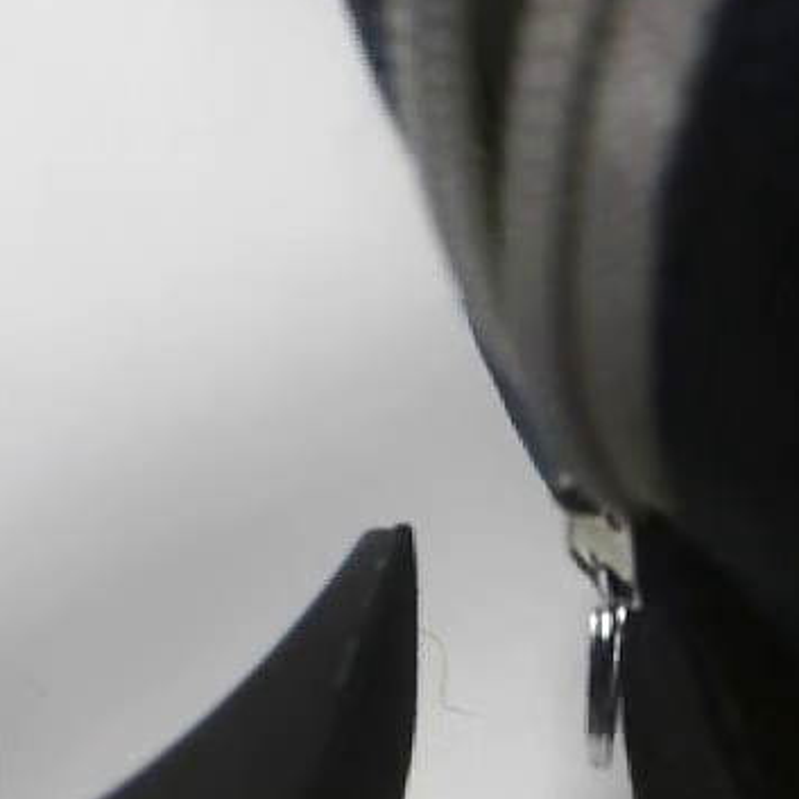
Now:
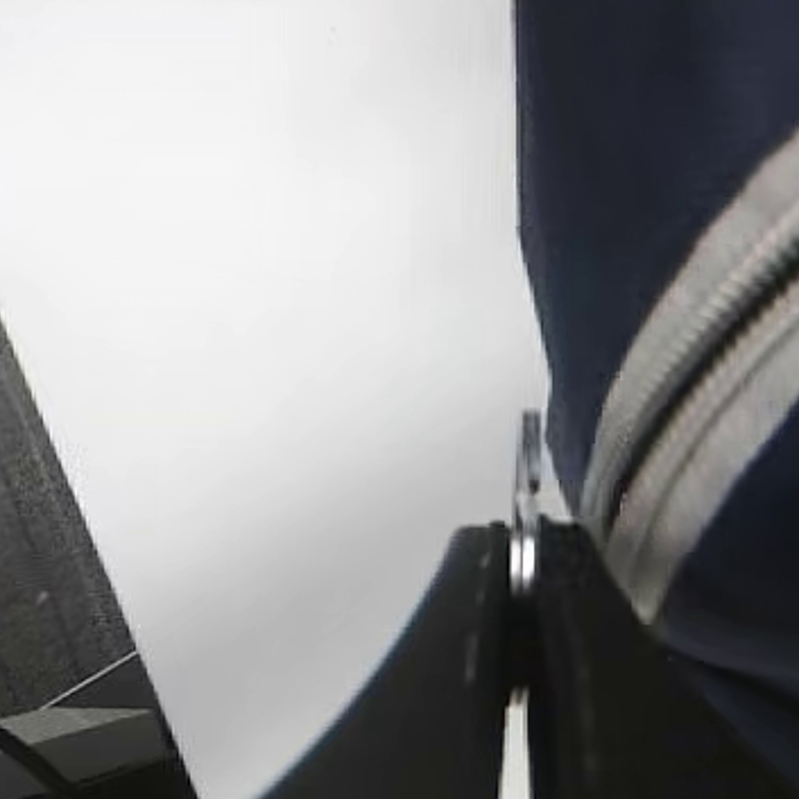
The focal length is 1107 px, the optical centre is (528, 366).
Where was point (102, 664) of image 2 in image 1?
hidden
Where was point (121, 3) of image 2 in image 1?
out of view
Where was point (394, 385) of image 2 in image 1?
[304, 279]
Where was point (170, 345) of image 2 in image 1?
[11, 220]
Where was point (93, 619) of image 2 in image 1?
hidden
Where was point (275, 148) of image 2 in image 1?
out of view
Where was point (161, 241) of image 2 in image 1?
[15, 89]
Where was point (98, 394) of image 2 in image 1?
out of view
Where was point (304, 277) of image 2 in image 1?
[196, 137]
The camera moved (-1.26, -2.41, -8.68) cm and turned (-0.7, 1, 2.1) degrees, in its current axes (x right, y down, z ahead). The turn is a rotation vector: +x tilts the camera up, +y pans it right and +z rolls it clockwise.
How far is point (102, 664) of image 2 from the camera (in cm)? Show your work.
Same point in image 1: hidden, so can't triangulate
Estimated depth ≈ 106.6 cm
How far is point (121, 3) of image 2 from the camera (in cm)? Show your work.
Same point in image 1: out of view, so can't triangulate
Estimated depth ≈ 38.6 cm
